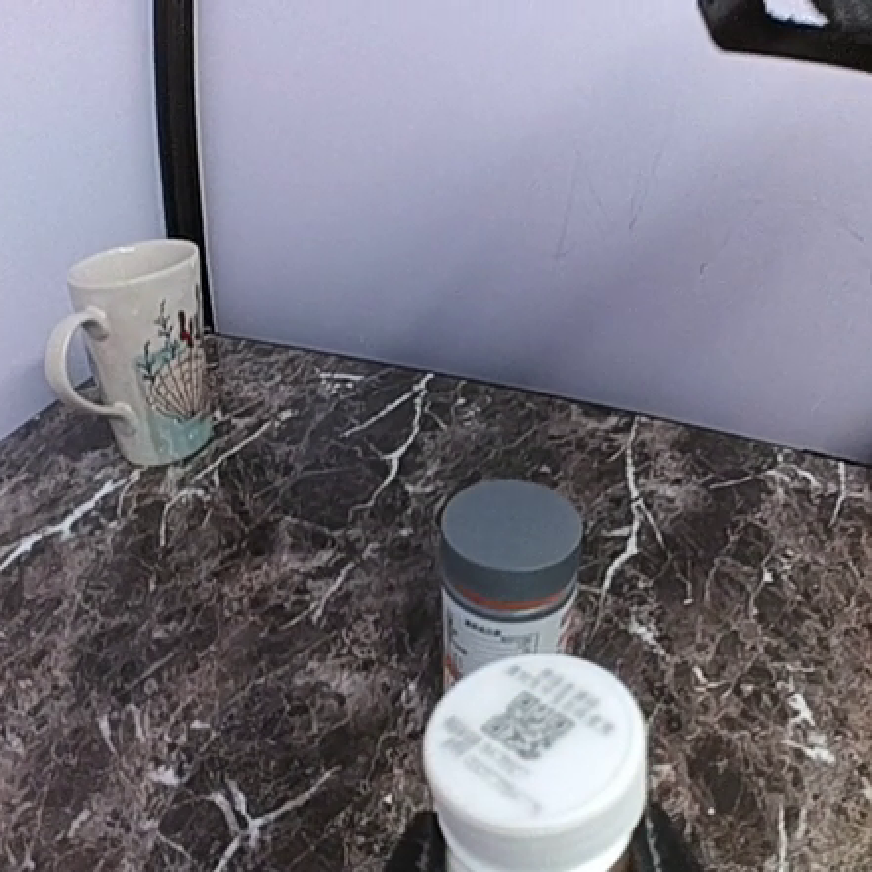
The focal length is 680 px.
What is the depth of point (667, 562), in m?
0.393
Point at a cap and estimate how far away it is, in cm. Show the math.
Location: (509, 532)
Edges: (441, 542), (580, 542)
Size in the image = 580 − 441 = 139 px
Physical size ≈ 4.8 cm
Depth = focal length × physical size ÷ size in the image = 680 × 4.8 ÷ 139 = 23.5 cm
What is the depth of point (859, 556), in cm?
40.7
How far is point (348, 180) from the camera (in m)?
0.568
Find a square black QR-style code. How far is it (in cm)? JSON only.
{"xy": [526, 726], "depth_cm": 7.4}
